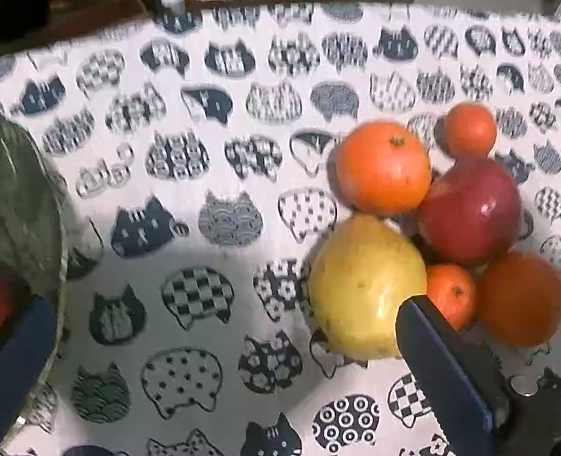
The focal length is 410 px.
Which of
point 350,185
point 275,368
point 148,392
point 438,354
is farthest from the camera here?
point 350,185

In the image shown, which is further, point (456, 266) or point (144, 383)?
point (456, 266)

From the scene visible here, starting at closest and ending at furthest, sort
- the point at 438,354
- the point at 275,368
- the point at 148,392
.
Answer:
the point at 438,354 < the point at 148,392 < the point at 275,368

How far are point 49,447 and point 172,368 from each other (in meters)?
0.097

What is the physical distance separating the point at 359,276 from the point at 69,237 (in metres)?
0.172

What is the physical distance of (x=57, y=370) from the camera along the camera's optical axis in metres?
0.205

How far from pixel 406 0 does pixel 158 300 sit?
531 millimetres

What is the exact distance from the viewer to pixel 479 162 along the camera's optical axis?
240 mm

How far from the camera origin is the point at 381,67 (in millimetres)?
321

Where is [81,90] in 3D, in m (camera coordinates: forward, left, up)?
(0.262, 0.145, 0.099)

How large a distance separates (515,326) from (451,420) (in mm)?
169

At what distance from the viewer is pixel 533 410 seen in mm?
66

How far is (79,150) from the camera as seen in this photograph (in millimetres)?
247

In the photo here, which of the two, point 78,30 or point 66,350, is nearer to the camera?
point 66,350

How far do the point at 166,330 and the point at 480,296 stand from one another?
0.601ft

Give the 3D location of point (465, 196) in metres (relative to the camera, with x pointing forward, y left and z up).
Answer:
(0.223, -0.109, 0.016)

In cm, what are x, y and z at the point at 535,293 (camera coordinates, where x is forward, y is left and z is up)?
(21.0, -15.4, -4.3)

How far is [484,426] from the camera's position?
0.221ft

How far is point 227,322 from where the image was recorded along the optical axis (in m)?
0.215

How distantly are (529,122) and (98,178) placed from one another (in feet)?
1.255

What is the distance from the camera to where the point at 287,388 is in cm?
21.7

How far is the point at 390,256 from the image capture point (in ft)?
0.670

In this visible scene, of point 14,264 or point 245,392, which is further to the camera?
point 14,264
